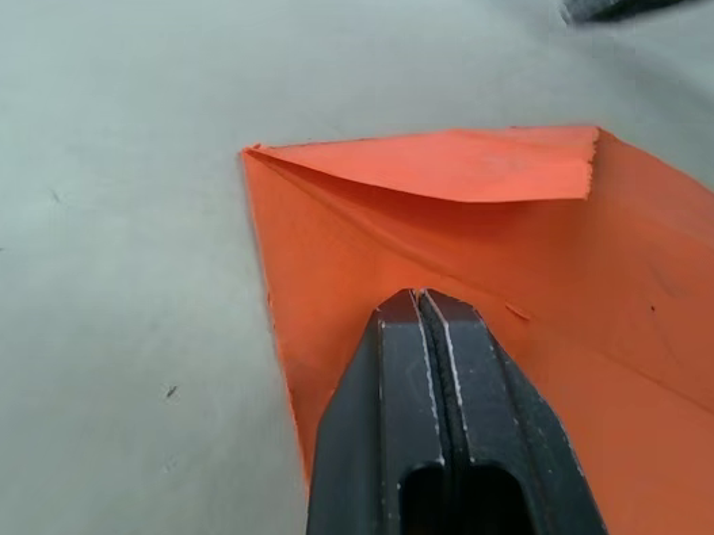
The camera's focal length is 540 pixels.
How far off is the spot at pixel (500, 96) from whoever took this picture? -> About 0.158 metres from the camera.
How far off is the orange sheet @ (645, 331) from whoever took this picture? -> About 0.109 metres from the camera.
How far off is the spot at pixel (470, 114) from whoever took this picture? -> About 0.150 metres from the camera.
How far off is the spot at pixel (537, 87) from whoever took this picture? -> About 0.165 metres from the camera.
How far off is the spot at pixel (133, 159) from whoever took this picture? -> About 0.121 metres from the camera.
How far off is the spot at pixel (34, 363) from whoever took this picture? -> About 0.091 metres from the camera.
